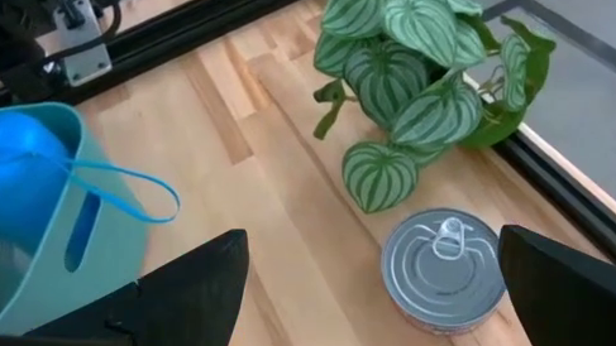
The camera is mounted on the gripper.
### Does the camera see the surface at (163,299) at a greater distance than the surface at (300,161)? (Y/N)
N

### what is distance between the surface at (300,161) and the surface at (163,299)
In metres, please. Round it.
0.33 m

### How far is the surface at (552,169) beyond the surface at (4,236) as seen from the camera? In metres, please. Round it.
0.06 m

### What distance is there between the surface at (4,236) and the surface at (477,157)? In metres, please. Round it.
0.34 m

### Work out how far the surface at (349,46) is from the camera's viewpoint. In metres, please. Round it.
0.31 m

